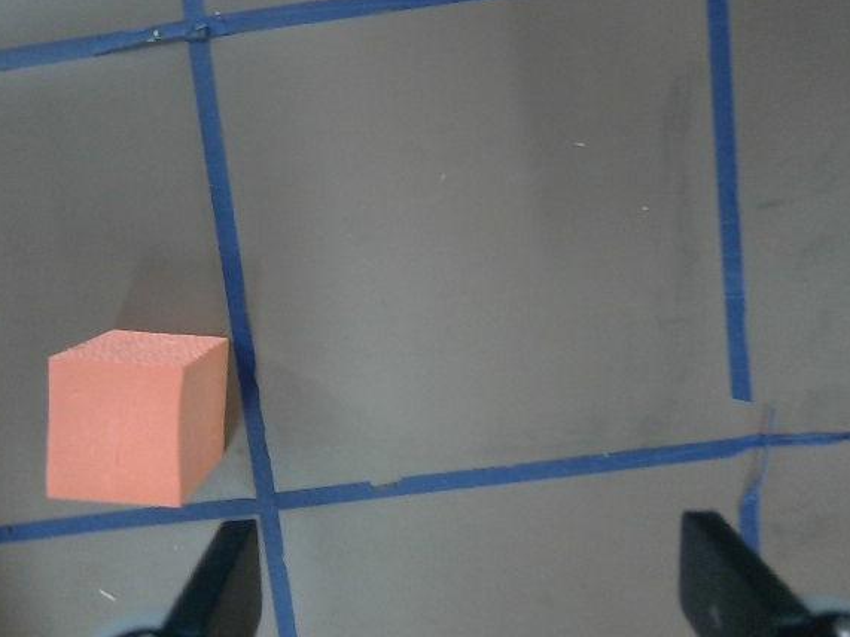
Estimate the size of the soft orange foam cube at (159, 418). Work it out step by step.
Actual span: about 7.9 cm
Edges: (49, 414), (224, 421)
Span in pixels = sqrt((224 - 49)^2 + (421 - 414)^2) = 175 px
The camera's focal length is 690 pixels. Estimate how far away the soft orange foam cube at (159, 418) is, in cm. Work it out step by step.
Distance = focal length * actual span / span in pixels = 690 * 7.9 / 175 = 31.1 cm
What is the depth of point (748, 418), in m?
0.34
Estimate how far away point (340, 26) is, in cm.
32.0
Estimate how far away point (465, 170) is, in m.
0.33
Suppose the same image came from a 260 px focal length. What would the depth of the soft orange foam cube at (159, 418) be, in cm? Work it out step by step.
Distance = focal length * actual span / span in pixels = 260 * 7.9 / 175 = 11.7 cm
